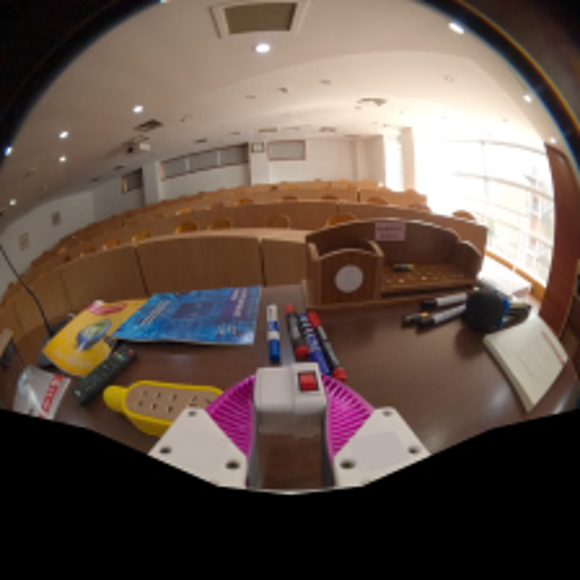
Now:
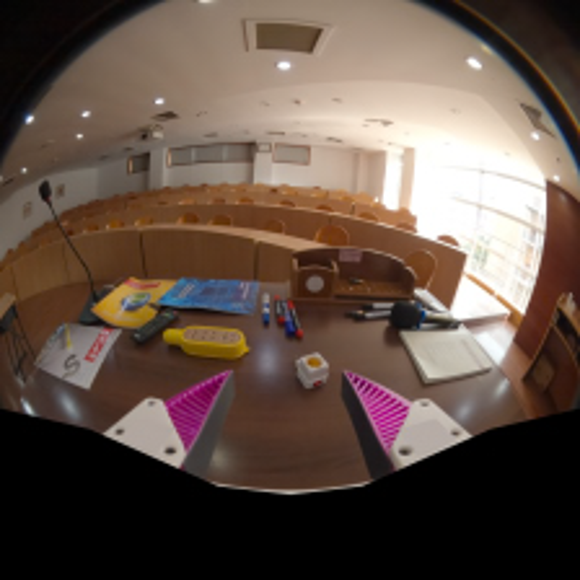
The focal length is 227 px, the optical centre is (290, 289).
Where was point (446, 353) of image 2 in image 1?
[536, 356]
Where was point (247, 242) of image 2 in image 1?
[249, 241]
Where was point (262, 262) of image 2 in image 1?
[268, 262]
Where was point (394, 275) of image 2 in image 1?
[446, 254]
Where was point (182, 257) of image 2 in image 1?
[182, 269]
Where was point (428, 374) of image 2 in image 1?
[532, 397]
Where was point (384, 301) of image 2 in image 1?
[448, 293]
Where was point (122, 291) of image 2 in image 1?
[81, 320]
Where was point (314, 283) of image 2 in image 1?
[349, 278]
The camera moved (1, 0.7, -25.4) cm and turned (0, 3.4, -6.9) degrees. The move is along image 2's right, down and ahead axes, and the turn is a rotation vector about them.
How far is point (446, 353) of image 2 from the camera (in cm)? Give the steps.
Same point in image 1: (536, 356)
Lens distortion: too large to triangulate
Depth ≈ 44.7 cm
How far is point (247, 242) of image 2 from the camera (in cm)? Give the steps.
Same point in image 1: (249, 241)
Lens distortion: small
Corrected for the turn = (249, 241) rotated by (0, -3.4, 6.9) degrees = (241, 235)
Disparity in y = 235 - 242 = -7 px, too small to triangulate
Depth ≈ 194.8 cm
